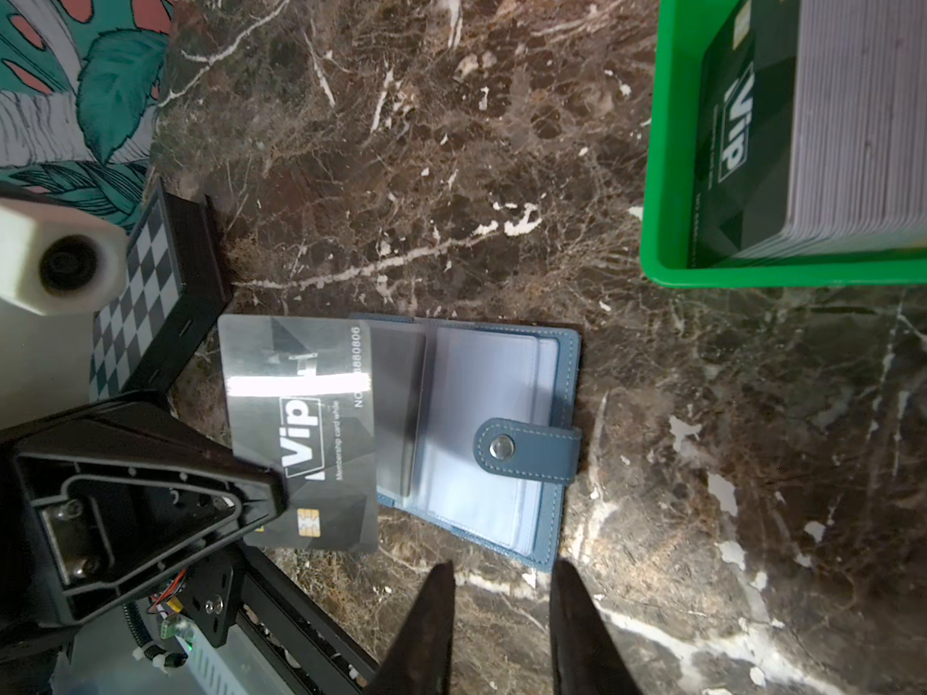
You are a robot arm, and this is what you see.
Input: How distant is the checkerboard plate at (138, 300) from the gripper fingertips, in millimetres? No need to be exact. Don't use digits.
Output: four hundred forty-eight millimetres
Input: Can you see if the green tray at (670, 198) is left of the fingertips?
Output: no
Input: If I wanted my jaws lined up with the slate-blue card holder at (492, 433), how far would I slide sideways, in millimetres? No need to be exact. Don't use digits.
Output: left: one millimetre
